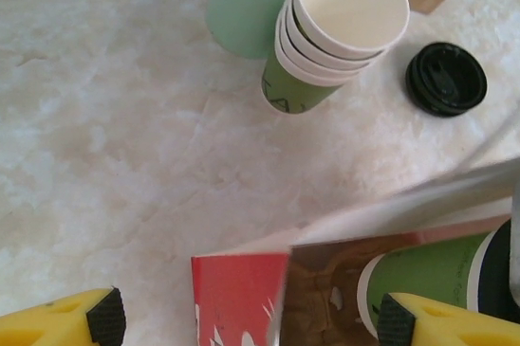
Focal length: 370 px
Query: Going by the photo, to move the black lid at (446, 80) to where the cup is, would you go right or left?
Result: left
Query: In the robot's view, is the black lid narrower than 3 cm? (yes/no)
Result: no
Query: The cup remains still. In the picture, must the black lid travel down or up to get to it?
Result: up
Query: From where the camera sits, is the black lid farther or closer than the cup?
Result: farther
